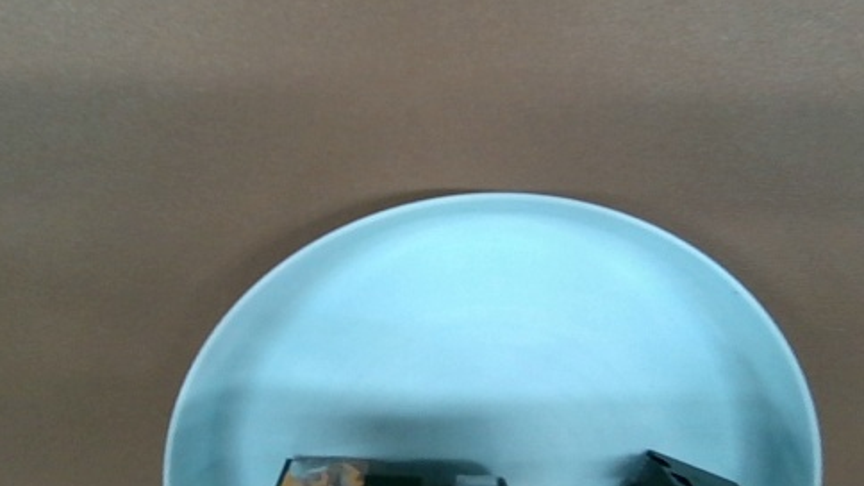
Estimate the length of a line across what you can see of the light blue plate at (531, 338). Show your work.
Actual span ≈ 17.8 cm
Opposite edges: (168, 444), (818, 444)
Apparent span = 818 - 168 = 650 px
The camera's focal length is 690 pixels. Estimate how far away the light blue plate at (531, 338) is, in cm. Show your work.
Depth = focal length × actual span / apparent span = 690 × 17.8 / 650 = 18.9 cm
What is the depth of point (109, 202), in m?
0.189
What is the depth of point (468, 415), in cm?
20.5
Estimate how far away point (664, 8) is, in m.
0.173
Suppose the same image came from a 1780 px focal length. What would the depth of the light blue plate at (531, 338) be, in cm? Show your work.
Depth = focal length × actual span / apparent span = 1780 × 17.8 / 650 = 48.7 cm
